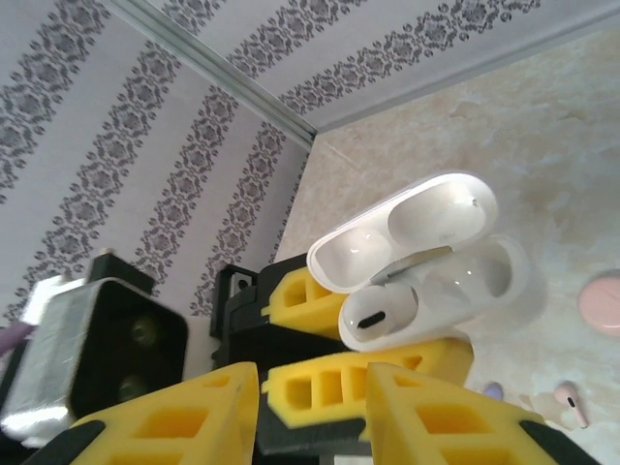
Tell me how far into the scene the white earbud @ [375, 310] sits, measured from the camera. Give it in mm. Digits only. Answer: 114
Is my end effector aligned on the white earbud @ [375, 310] inside 9 mm? True or false? Answer: false
Along the gripper's own up/down axis, how far is the pinkish-beige stemmed earbud @ [565, 392] from the gripper's pointing line (mm)? Digits only. Use signs: + is up. Answer: -190
Where is the pinkish-beige stemmed earbud @ [565, 392] left-right relative to the gripper fingers, and how far (mm)? Digits only. Count right as positive. Answer: 220
